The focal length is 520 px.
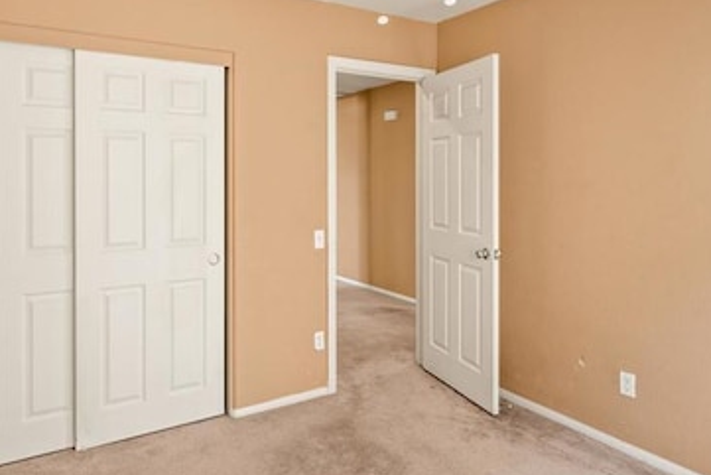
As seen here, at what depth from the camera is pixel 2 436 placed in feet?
8.01

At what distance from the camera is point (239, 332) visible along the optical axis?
122 inches

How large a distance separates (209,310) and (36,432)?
103 centimetres

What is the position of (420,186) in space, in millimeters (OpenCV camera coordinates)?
(450, -387, 3830)

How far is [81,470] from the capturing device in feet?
8.10

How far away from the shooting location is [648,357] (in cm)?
276

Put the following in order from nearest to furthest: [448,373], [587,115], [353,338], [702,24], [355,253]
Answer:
[702,24] → [587,115] → [448,373] → [353,338] → [355,253]

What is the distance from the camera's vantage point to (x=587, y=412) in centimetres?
304

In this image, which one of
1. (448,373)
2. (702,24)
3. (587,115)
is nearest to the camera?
(702,24)

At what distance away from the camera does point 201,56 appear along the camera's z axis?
9.27 feet

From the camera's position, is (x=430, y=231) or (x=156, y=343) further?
(x=430, y=231)

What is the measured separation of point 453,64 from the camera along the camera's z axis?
3685 millimetres

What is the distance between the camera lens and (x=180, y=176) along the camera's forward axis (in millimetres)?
2853

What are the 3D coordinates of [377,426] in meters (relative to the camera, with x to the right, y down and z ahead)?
(0.10, 1.04, 3.03)

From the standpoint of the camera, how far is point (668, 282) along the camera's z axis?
2.66 m

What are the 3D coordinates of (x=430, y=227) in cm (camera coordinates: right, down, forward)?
(50, -9, 374)

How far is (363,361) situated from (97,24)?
2.89m

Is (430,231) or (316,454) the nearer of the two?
(316,454)

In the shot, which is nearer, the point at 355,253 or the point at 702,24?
the point at 702,24

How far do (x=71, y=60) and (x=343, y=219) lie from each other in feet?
15.3

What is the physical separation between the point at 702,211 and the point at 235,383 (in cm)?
253

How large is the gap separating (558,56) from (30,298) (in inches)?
123

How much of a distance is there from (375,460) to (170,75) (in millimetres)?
2277
